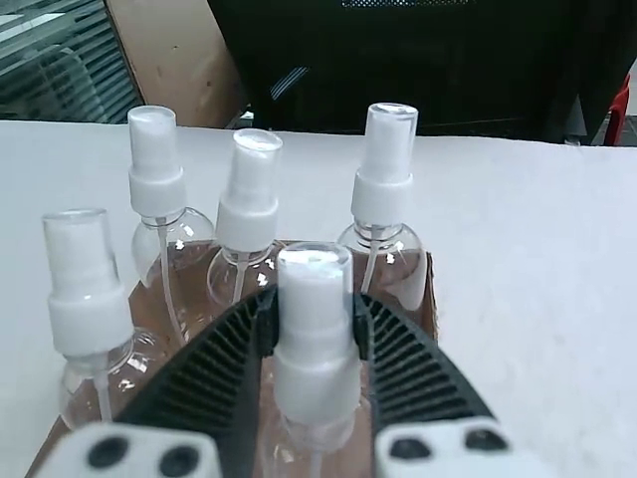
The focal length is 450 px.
A string stretched from the surface at (x=523, y=226) to the surface at (x=389, y=393) would measure 0.263 m.
The nearer to the camera, of the surface at (x=139, y=81) and the surface at (x=354, y=43), is the surface at (x=354, y=43).
The camera is separated from the surface at (x=389, y=393) by 0.092 m.
The distance between the lens and the surface at (x=465, y=362) is 0.245 m.
Depth comparison of the surface at (x=370, y=211) and the surface at (x=200, y=302): the farther is the surface at (x=200, y=302).
